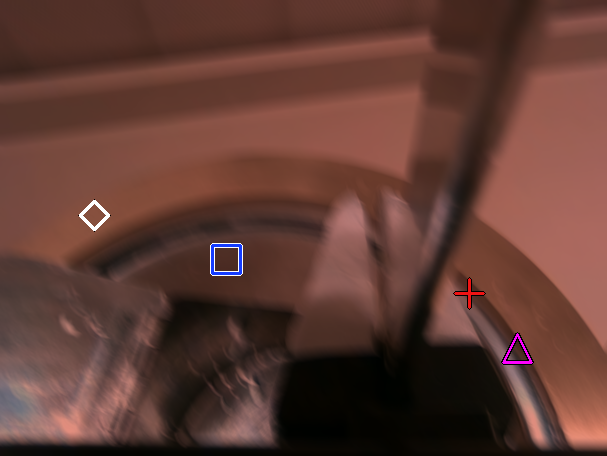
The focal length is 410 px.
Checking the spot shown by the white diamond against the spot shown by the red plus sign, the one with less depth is the spot shown by the red plus sign.
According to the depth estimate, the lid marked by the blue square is 208 millimetres from the camera.
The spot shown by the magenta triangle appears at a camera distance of 169 millimetres.
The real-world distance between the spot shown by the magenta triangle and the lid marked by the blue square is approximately 141 millimetres.
